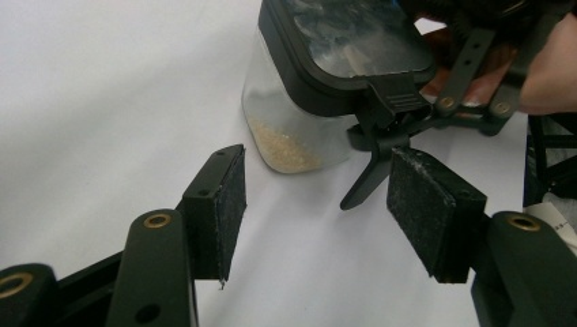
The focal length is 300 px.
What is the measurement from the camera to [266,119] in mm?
175

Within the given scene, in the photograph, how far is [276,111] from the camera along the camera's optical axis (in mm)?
164

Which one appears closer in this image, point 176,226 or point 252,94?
point 176,226

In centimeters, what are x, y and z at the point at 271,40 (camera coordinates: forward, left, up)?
(14.0, 0.7, 5.8)

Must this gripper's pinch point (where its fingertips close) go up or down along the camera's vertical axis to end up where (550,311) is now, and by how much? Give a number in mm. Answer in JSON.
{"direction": "down", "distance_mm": 17}

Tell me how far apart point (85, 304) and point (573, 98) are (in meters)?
0.236

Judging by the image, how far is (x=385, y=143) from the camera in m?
0.131

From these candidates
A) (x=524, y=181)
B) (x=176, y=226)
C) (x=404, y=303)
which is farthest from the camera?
(x=524, y=181)

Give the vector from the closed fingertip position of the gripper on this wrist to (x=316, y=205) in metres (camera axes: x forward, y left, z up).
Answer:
(0.074, -0.008, -0.020)

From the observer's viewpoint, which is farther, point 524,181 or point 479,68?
point 524,181

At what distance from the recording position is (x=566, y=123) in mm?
1181

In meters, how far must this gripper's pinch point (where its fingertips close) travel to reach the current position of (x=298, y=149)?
0.066

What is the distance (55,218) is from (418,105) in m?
0.181

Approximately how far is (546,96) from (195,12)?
244mm

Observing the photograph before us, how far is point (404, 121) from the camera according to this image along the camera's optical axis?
0.431 feet

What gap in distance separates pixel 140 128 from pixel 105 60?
59 mm

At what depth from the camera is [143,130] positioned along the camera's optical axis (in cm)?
17.8

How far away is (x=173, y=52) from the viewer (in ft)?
0.693

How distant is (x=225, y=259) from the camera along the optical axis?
79mm

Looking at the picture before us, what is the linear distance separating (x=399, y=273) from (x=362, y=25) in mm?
144

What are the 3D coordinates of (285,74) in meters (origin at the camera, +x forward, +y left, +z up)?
(0.133, 0.001, 0.040)

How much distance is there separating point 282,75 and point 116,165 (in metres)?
0.106

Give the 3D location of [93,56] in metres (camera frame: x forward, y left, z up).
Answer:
(0.192, 0.128, 0.070)

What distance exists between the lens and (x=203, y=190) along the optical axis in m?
0.075

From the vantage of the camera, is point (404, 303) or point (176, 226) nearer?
point (176, 226)

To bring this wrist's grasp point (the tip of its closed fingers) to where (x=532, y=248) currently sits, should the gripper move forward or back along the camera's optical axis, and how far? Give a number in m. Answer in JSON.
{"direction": "back", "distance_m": 0.053}

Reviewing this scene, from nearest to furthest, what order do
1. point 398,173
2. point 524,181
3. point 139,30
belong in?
point 398,173 → point 139,30 → point 524,181
